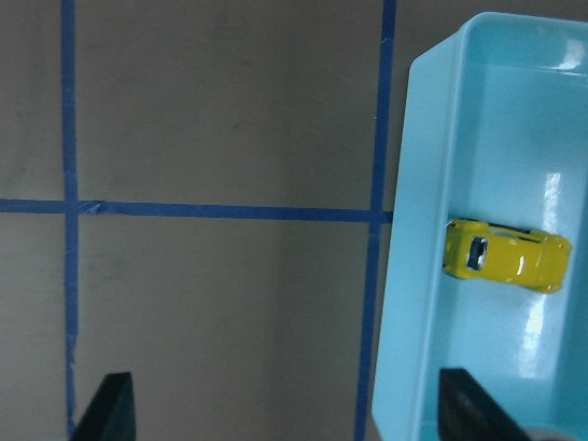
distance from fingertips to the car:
299 mm
